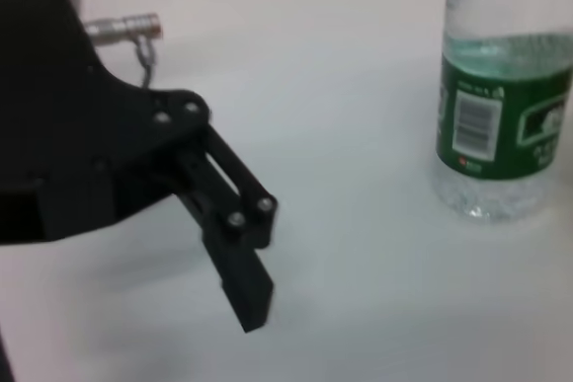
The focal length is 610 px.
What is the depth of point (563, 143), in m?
0.365
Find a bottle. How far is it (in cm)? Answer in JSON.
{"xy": [506, 112], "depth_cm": 27.0}
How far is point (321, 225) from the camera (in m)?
0.322
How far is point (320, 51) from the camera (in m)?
0.474
